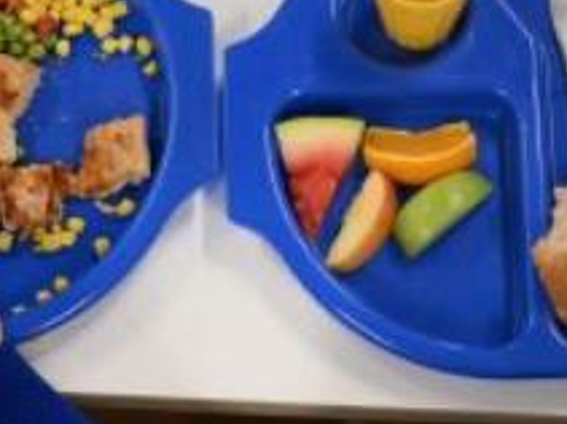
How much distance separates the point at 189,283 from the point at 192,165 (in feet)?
0.30

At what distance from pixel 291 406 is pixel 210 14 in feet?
1.05

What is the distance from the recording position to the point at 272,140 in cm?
101

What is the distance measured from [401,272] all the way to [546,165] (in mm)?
140

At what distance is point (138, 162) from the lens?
1.01 meters

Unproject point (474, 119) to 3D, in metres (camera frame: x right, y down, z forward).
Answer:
(0.15, -0.07, 1.05)

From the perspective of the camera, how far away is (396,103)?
1042 mm

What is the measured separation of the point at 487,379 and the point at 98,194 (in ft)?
1.09

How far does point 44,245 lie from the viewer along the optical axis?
3.35 ft

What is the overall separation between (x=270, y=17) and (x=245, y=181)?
147mm

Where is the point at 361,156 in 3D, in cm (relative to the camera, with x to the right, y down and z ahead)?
(6, -4, 104)

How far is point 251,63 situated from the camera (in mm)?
1028

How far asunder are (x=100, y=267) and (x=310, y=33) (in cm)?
25

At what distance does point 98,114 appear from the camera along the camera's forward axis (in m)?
1.06

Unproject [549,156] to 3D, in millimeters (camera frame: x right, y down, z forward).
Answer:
(207, -43, 1028)

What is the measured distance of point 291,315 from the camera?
3.25 feet

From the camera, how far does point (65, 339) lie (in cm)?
98

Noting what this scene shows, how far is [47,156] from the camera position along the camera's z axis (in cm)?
105
